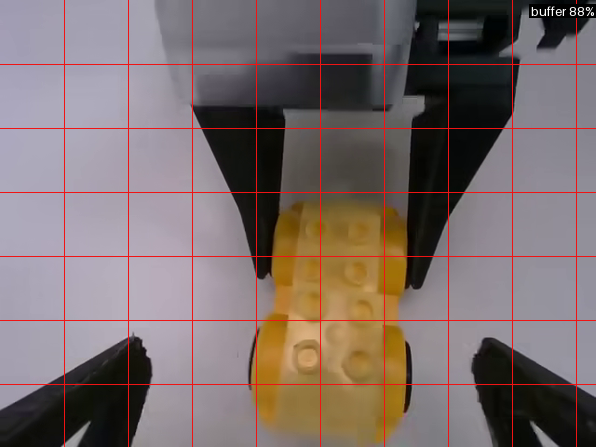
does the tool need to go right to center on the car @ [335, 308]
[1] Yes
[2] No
1
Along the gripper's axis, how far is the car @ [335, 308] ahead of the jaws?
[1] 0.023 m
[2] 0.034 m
2
